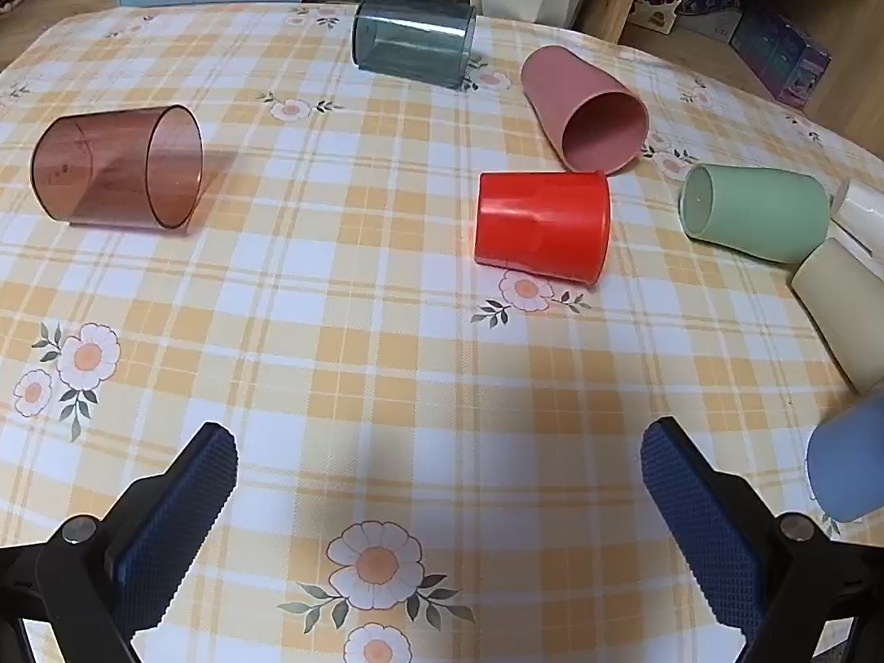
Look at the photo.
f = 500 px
> To increase the gap between the green cup at pixel (771, 214) and the red cup at pixel (536, 221) by moving only the green cup at pixel (771, 214), do I sweep it right or left in the image?
Right.
> If the red cup at pixel (536, 221) slid into the green cup at pixel (771, 214), which way would the green cup at pixel (771, 214) get knocked from the camera's view, left or right?
Right.
> Which way should the gripper drift, left or right, to steer clear of the beige cup at pixel (857, 291)?
Left.
